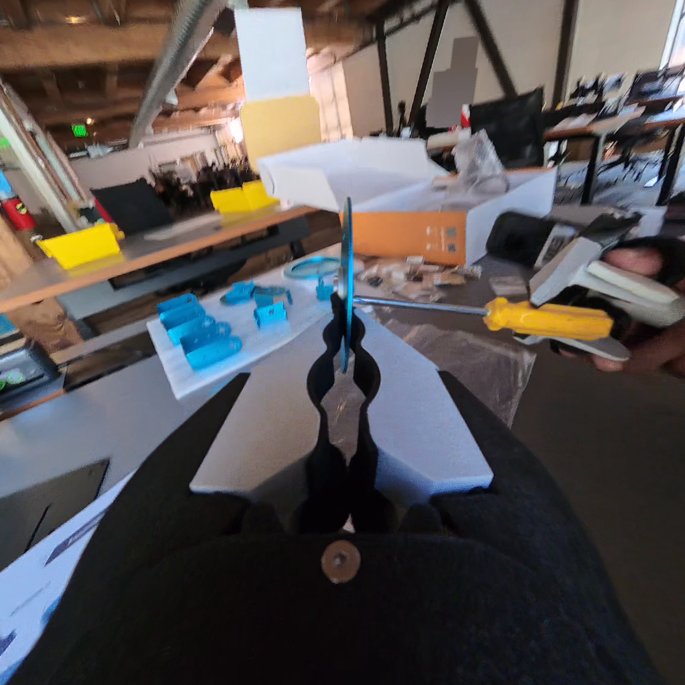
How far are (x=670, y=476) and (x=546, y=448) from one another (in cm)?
6.5

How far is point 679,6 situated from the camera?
3658mm

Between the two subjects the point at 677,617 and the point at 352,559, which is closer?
the point at 352,559

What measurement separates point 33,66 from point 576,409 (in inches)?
310.35

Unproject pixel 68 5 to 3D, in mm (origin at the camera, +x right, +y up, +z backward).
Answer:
(-4048, 4984, -4726)

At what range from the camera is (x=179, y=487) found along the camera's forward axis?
0.213 feet

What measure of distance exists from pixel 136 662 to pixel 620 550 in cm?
22.5

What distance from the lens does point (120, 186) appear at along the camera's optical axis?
1.886 meters

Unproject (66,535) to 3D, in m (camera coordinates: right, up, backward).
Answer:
(-0.206, -0.144, -0.240)

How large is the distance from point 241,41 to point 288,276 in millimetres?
959

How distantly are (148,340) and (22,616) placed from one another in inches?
14.68

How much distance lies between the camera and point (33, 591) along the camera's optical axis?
0.209m

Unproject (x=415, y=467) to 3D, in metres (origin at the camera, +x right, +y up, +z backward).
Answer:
(0.016, -0.027, -0.068)

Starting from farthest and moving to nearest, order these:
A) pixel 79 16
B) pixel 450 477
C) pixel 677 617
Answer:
1. pixel 79 16
2. pixel 677 617
3. pixel 450 477

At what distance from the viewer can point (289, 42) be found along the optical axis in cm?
108.3

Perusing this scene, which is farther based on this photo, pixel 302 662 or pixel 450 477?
pixel 450 477

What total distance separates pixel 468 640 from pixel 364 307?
426mm

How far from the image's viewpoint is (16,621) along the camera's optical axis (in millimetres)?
196

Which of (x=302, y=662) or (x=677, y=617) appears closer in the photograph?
(x=302, y=662)

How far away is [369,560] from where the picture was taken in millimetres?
50

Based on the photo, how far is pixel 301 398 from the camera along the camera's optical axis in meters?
0.086

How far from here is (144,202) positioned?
1982 millimetres

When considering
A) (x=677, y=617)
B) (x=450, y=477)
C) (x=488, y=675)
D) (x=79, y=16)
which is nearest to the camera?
(x=488, y=675)
